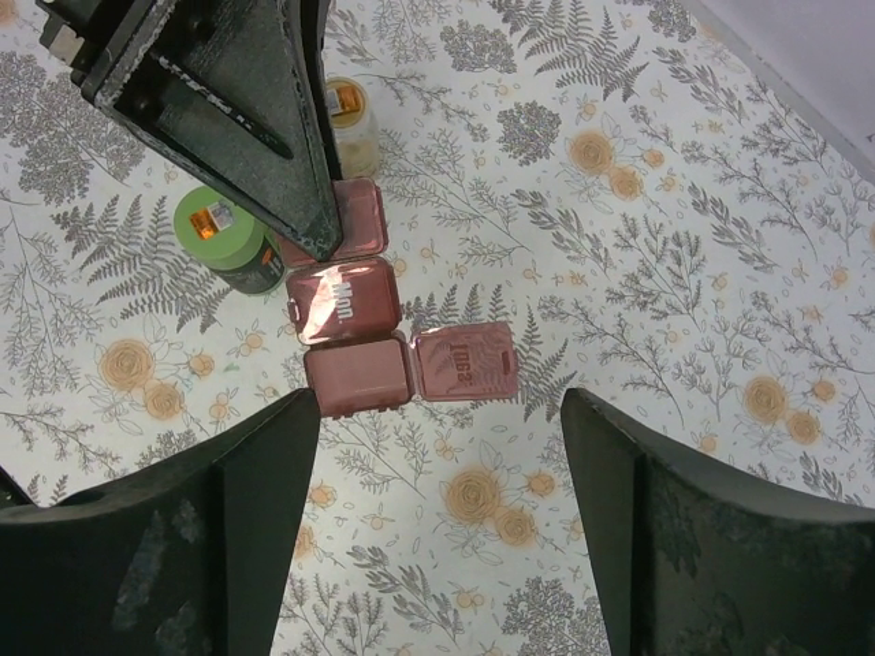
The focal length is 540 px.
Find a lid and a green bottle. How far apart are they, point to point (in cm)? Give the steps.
Lid: at (338, 301), depth ≈ 19.5 cm
Green bottle: at (216, 231), depth ≈ 33.0 cm
Difference in the image plane ≈ 11.4 cm
Depth difference = 33.0 - 19.5 = 13.5 cm
Straight-line distance = √(difference in the image plane² + depth difference²) = √(11.4² + 13.5²) = 17.7 cm
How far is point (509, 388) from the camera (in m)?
0.20
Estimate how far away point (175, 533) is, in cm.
7.3
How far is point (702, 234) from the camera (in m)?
0.47
